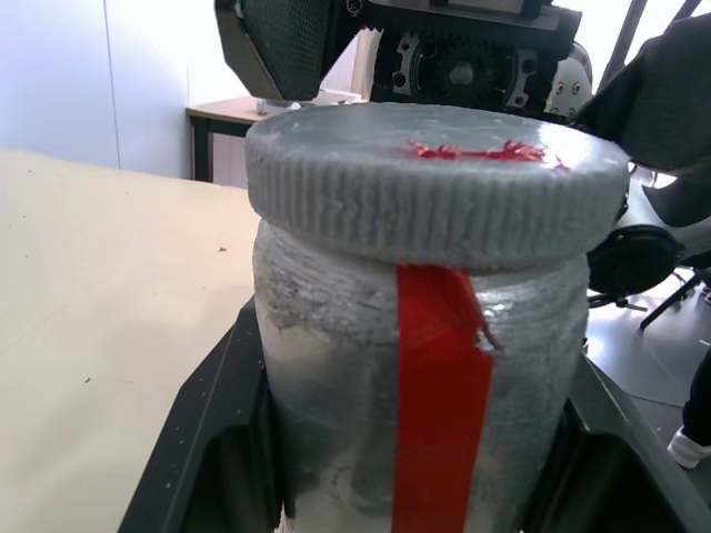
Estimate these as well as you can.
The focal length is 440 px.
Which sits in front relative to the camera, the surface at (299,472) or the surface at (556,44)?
the surface at (299,472)
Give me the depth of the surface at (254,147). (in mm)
60mm
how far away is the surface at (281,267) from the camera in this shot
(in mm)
58mm
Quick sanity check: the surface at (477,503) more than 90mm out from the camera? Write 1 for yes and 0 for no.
0
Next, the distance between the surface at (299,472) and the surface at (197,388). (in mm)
20mm
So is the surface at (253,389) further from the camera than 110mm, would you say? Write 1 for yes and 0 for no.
0
